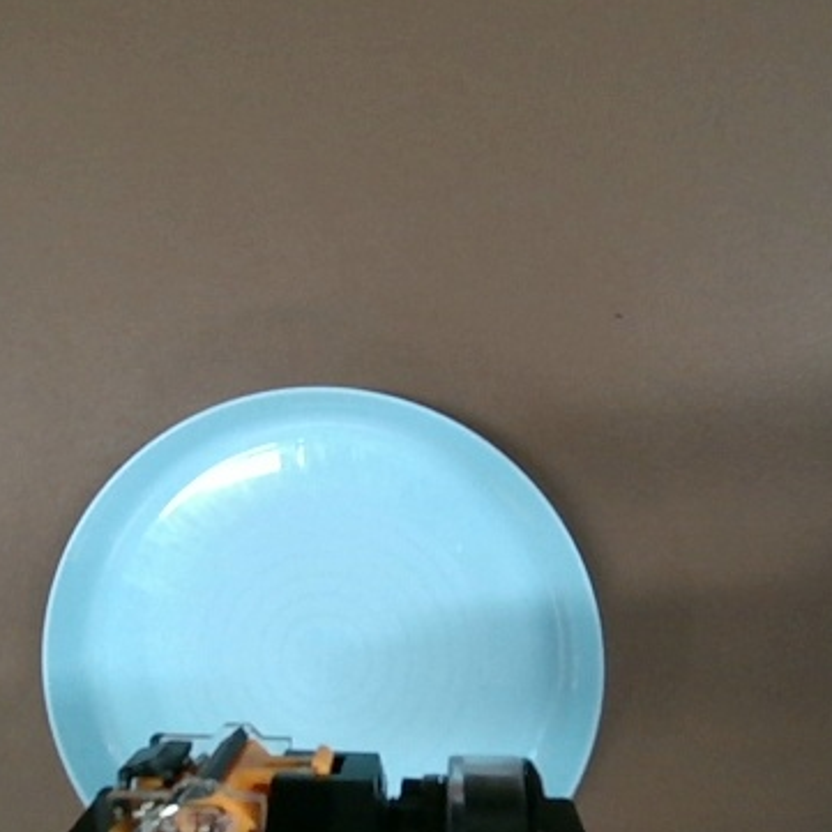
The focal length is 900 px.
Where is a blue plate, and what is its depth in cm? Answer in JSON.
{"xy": [316, 568], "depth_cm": 30.3}
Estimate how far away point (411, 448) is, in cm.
29.4
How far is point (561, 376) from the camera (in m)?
0.302
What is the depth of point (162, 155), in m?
0.299
